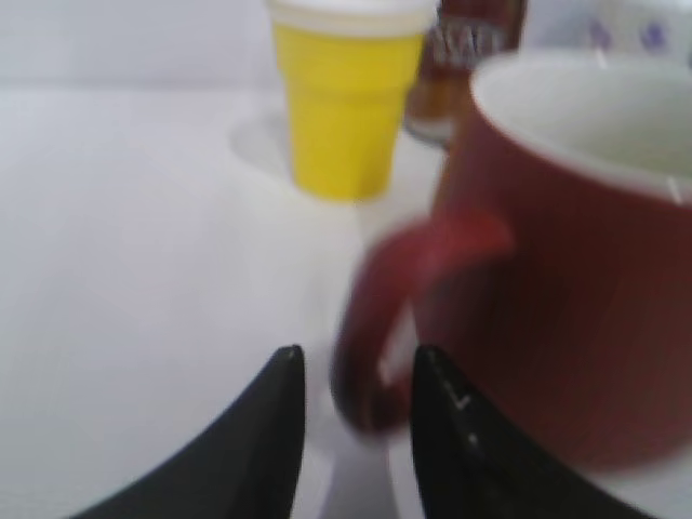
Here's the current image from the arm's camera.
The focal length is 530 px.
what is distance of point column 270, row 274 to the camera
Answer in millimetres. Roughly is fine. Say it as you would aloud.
One hundred ninety-seven millimetres

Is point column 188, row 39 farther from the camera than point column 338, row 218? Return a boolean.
True

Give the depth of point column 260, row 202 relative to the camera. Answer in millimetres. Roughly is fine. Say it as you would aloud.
Two hundred thirty-seven millimetres

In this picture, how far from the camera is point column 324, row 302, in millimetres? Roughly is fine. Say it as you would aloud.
One hundred eighty-six millimetres

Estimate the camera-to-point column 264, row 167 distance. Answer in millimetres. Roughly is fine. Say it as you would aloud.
Two hundred sixty-four millimetres

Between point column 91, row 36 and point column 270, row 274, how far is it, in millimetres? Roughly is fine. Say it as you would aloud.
Two hundred sixteen millimetres

